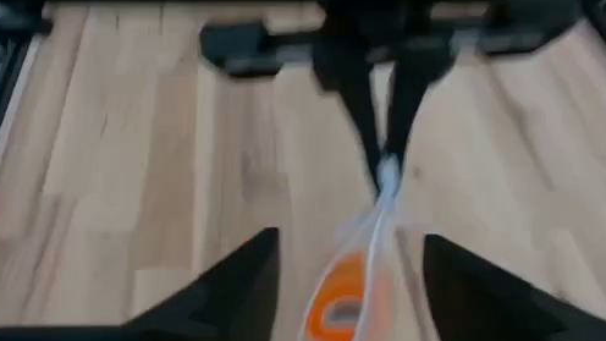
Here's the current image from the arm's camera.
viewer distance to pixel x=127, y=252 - 33 cm.
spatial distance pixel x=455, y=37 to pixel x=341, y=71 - 6 cm.
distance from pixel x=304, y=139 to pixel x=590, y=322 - 35 cm.
